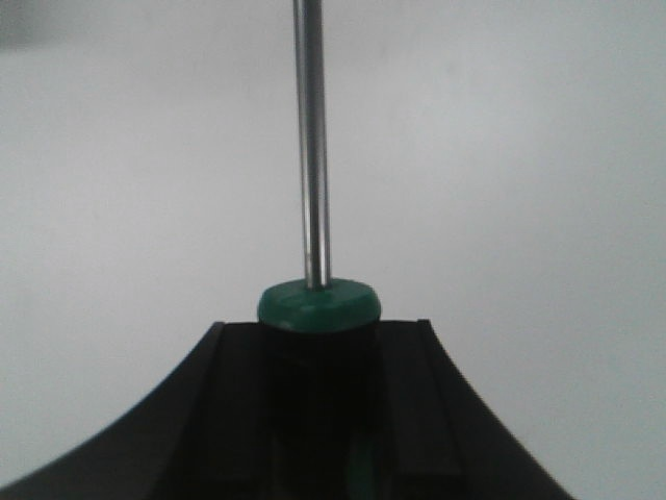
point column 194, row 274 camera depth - 0.326 m
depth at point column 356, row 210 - 0.351 m
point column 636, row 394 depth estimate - 0.326 m
